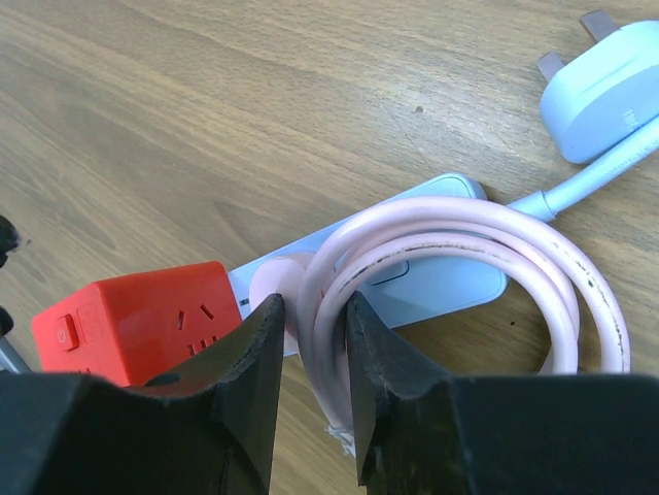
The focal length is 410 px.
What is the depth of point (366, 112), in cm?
17.6
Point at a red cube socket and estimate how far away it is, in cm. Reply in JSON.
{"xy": [127, 329], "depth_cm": 13.9}
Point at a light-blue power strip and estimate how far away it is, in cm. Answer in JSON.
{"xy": [419, 289], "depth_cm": 14.3}
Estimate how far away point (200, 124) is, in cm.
22.4
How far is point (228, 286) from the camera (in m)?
0.182
